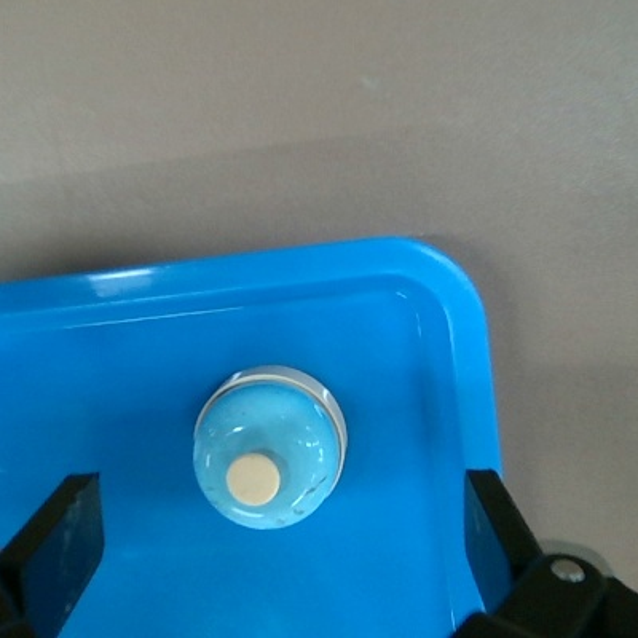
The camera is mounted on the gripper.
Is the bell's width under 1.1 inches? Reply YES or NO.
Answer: NO.
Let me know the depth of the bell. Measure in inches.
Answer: Approximately 9 inches.
